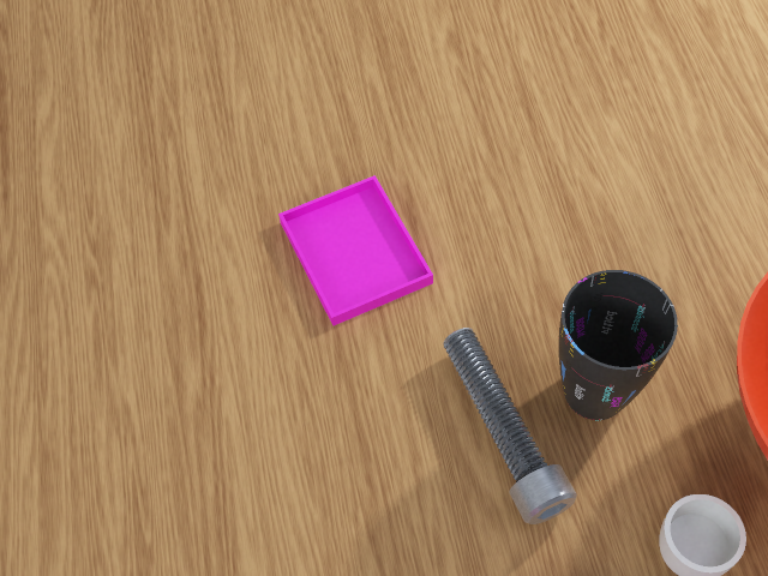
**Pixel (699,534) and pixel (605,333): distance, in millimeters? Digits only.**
117

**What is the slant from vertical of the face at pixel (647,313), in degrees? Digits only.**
5

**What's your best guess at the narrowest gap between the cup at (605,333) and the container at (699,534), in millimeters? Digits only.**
56

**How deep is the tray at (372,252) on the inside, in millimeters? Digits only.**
8

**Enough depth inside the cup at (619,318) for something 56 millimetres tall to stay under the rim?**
yes

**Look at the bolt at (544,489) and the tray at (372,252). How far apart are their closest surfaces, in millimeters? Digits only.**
46

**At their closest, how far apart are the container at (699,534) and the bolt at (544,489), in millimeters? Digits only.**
45

